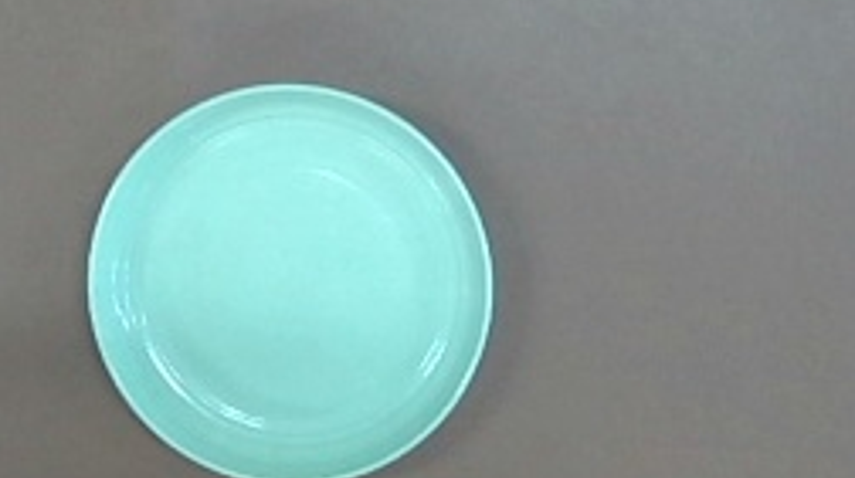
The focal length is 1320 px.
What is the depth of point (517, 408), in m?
0.68
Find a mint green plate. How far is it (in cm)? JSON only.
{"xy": [293, 262], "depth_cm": 66.2}
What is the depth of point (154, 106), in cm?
65.3
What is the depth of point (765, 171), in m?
0.65
